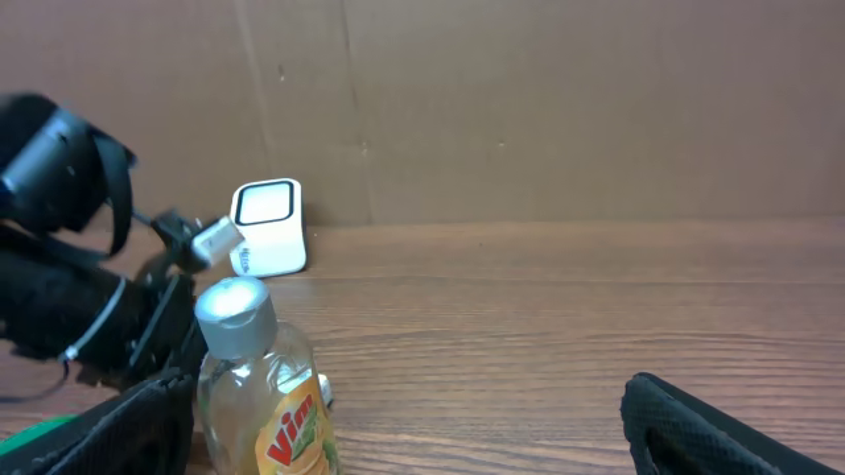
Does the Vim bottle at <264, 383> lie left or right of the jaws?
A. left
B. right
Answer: A. left
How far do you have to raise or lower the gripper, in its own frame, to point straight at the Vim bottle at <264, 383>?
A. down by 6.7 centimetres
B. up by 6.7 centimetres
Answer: A. down by 6.7 centimetres
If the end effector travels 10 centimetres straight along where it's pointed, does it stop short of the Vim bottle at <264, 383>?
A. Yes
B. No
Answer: B. No
